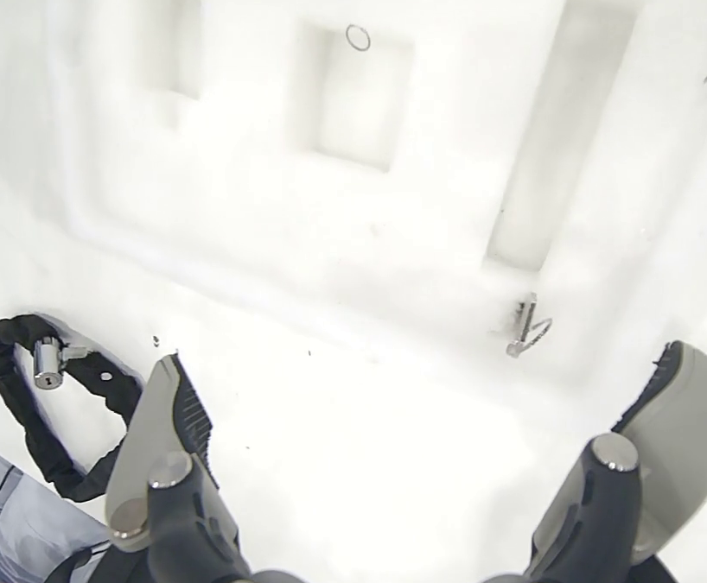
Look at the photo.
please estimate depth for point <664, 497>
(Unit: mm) about 65mm
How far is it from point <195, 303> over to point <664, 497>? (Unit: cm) about 28.5cm
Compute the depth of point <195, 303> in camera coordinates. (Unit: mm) about 296mm
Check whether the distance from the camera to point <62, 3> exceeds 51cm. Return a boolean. false
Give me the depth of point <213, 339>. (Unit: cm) about 29.9cm
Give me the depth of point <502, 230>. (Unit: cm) about 15.9cm
